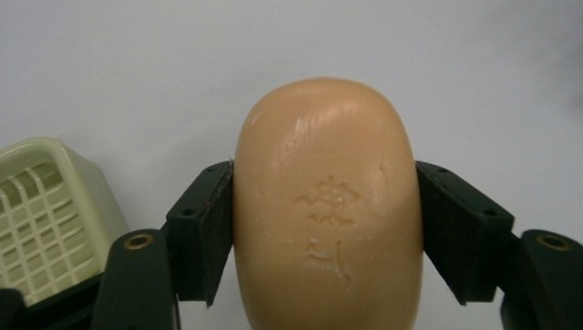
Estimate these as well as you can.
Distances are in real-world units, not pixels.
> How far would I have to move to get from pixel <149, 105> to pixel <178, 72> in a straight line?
Straight line: 3.5 cm.
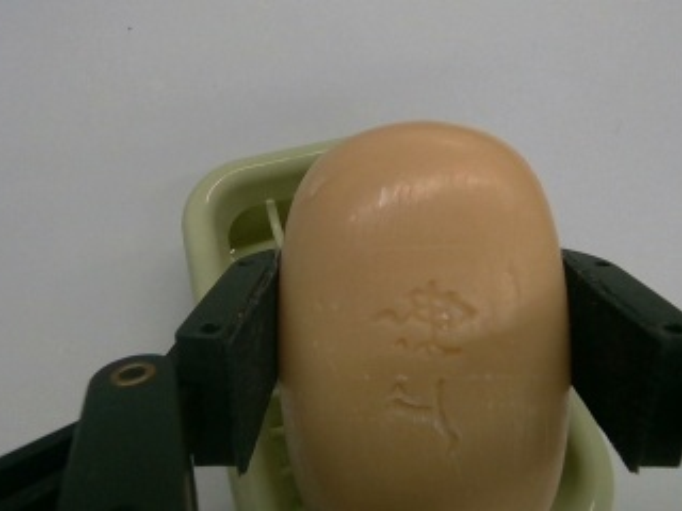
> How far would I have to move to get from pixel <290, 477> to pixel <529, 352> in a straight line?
Straight line: 6.5 cm.
